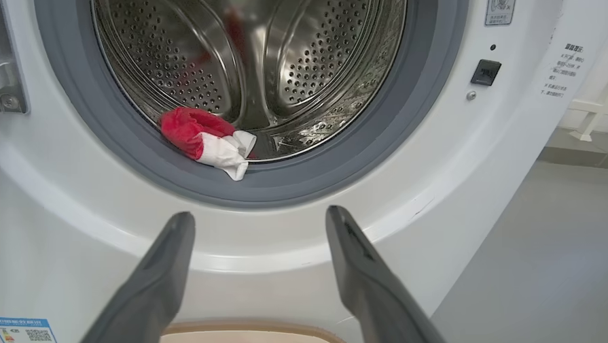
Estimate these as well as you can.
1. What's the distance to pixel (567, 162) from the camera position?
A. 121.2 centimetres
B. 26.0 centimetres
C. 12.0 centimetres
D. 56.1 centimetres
A.
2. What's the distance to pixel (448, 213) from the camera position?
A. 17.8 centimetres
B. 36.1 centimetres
B.
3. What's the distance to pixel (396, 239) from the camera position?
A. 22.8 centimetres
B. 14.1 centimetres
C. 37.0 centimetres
C.
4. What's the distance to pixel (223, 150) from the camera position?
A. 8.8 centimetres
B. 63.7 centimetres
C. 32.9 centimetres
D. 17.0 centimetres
C.
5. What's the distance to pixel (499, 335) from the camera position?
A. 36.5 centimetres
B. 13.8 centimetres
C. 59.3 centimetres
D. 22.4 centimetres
C.
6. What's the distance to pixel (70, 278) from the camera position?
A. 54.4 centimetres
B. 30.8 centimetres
B.
